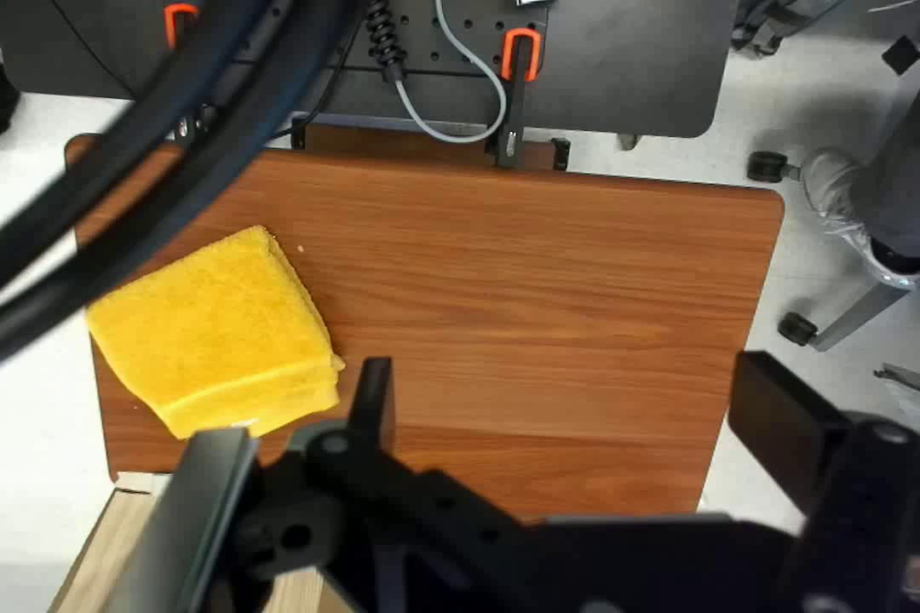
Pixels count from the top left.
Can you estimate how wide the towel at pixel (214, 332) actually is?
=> approximately 0.178 metres
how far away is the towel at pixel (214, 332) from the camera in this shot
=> approximately 0.521 metres
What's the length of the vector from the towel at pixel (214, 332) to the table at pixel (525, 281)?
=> approximately 0.265 metres
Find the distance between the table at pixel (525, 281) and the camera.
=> approximately 0.541 metres
